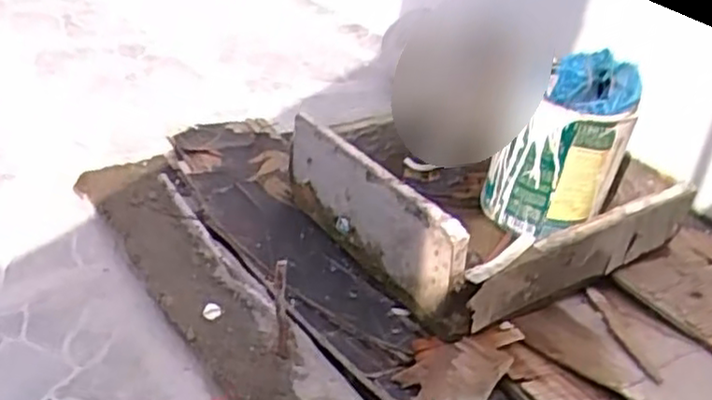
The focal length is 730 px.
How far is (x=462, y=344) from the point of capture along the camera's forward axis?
84.4 centimetres

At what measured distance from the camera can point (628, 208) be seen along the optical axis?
974 mm

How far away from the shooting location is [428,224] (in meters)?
0.827

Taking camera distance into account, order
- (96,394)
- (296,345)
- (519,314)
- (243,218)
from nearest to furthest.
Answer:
(96,394), (296,345), (519,314), (243,218)

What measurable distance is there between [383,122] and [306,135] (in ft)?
0.525

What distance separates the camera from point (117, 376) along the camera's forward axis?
2.543ft

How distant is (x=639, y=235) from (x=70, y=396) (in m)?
0.746

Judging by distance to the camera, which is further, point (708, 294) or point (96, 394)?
point (708, 294)

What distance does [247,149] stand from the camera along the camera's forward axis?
1.143 m

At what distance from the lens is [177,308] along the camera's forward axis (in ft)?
2.760

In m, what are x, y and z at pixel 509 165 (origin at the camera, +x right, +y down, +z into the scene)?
(0.203, -0.045, 0.958)

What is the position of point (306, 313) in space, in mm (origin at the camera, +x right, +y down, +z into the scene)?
(-63, 142, 910)

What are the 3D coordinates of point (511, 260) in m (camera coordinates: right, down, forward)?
(0.182, 0.070, 0.848)

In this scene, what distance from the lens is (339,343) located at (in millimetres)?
873

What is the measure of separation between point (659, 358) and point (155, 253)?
0.646 metres

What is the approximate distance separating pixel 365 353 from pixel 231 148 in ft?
1.375

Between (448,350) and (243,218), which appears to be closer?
(448,350)

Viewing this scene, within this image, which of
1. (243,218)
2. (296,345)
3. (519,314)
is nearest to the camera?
(296,345)

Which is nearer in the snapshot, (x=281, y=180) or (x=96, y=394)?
(x=96, y=394)

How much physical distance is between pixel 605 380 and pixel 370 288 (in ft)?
1.019

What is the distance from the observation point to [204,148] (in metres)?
1.086

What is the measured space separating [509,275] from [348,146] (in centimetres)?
27.3

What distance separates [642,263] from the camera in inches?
40.45
